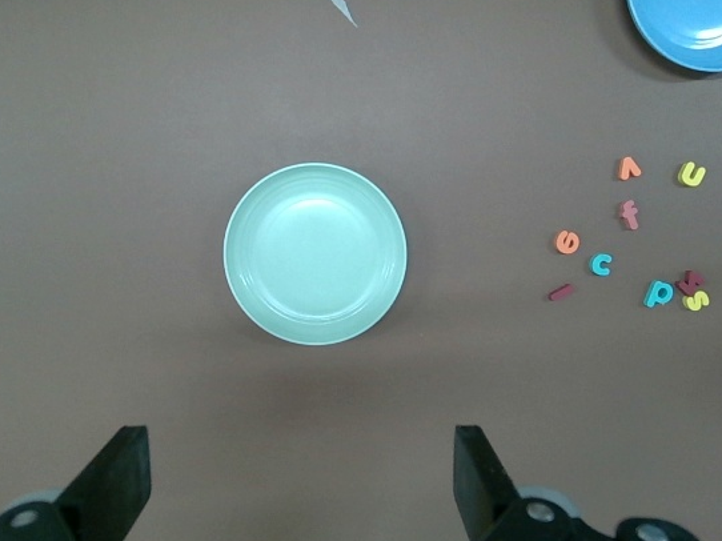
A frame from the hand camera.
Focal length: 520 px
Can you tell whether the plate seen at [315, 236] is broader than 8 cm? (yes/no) yes
